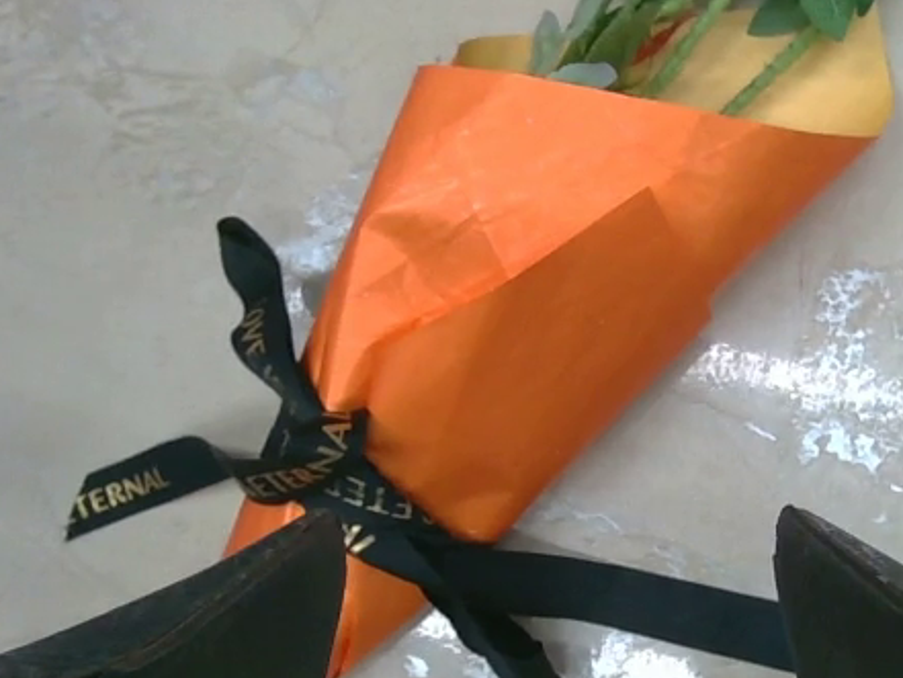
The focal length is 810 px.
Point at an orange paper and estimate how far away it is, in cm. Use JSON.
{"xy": [547, 234], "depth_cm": 25.4}
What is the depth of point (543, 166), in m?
0.251
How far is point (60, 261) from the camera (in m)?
0.372
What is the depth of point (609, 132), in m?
0.244
